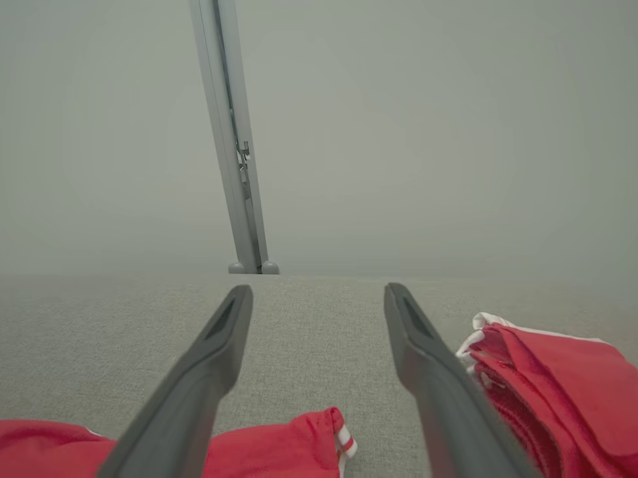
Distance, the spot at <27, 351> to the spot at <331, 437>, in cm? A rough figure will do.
31 centimeters.
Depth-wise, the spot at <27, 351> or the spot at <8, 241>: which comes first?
The spot at <27, 351>.
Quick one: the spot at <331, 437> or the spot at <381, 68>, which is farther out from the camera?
The spot at <381, 68>.
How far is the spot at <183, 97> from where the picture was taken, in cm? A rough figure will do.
63 centimeters.
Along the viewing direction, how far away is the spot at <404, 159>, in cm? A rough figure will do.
62 centimeters.
